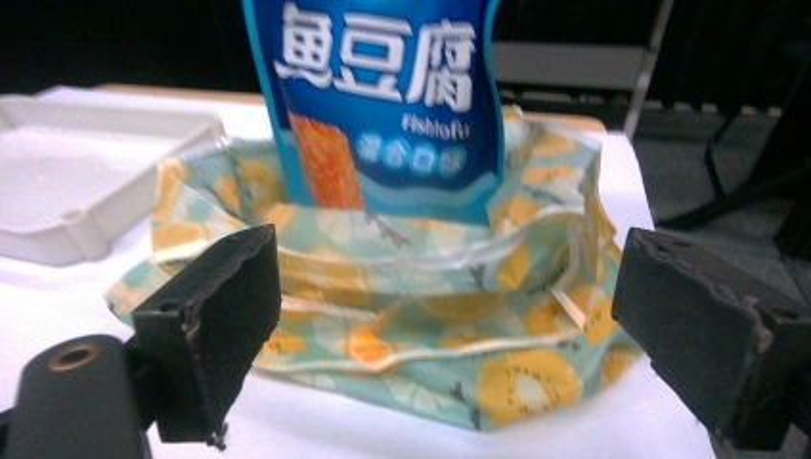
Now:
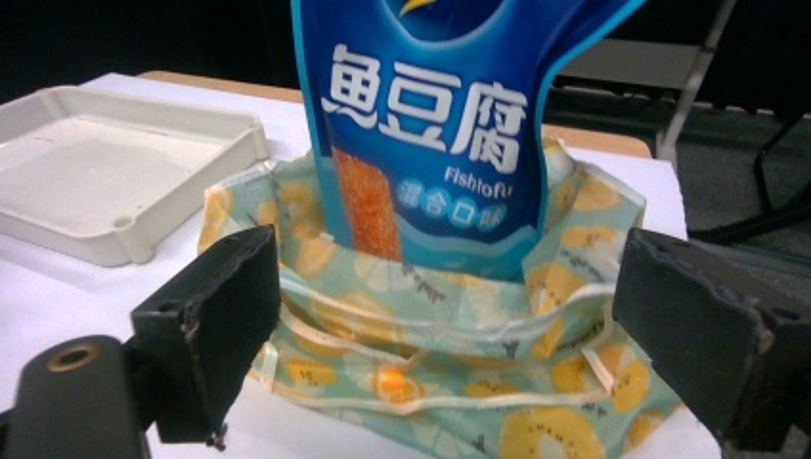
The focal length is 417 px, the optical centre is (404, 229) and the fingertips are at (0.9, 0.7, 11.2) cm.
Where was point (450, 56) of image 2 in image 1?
[397, 1]
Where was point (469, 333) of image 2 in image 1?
[434, 262]
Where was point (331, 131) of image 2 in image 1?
[288, 99]
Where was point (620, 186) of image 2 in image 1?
[576, 134]
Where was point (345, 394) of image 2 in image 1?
[315, 358]
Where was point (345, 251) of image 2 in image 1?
[306, 210]
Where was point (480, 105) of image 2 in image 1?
[432, 48]
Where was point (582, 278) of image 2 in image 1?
[543, 204]
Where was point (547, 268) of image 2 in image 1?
[510, 202]
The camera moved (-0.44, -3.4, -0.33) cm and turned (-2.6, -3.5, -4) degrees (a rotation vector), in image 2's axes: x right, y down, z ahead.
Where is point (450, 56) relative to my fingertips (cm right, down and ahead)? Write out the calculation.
Same point in image 1: (397, 1)
Lens distortion: small
Corrected for the turn = (397, 1) rotated by (2.6, 3.5, 4) degrees = (440, -24)
Shift in y = -24 − 56 = -80 px
Pixels from centre = -24 − 229 = -253 px
Depth = (focal length × move down − pixels from centre × move ahead) ÷ shift = (417 × (-3.4) − (-253) × (-0.33)) ÷ (-80) = (-1417.8 − 83.49) ÷ (-80) = -1501.29 ÷ (-80) = 18.8 cm
Right of the camera = (x − centre x) × depth ÷ focal length = (450 − 404) × 18.8 ÷ 417 = 2.1 cm
Down from the camera = (y − centre y) × depth ÷ focal length = (56 − 229) × 18.8 ÷ 417 = -7.8 cm
From the fingertips = (right, down, depth) − fingertips = (2.1, -7.8, 18.8) − (0.9, 0.7, 11.2) = (1.2, -8.5, 7.6) cm
Between the fingers? no
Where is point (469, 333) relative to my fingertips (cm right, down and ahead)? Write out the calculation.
Same point in image 1: (434, 262)
Lens distortion: small
Corrected for the turn = (434, 262) rotated by (2.6, 3.5, 4) degrees = (458, 246)
Shift in y = 246 − 333 = -87 px
Pixels from centre = 246 − 229 = 17 px
Depth = (focal length × move down − pixels from centre × move ahead) ÷ shift = (417 × (-3.4) − 17 × (-0.33)) ÷ (-87) = (-1417.8 − (-5.61)) ÷ (-87) = -1412.19 ÷ (-87) = 16.2 cm
Right of the camera = (x − centre x) × depth ÷ focal length = (469 − 404) × 16.2 ÷ 417 = 2.5 cm
Down from the camera = (y − centre y) × depth ÷ focal length = (333 − 229) × 16.2 ÷ 417 = 4.0 cm
From the fingertips = (right, down, depth) − fingertips = (2.5, 4.0, 16.2) − (0.9, 0.7, 11.2) = (1.6, 3.3, 5.0) cm
Between the fingers? no
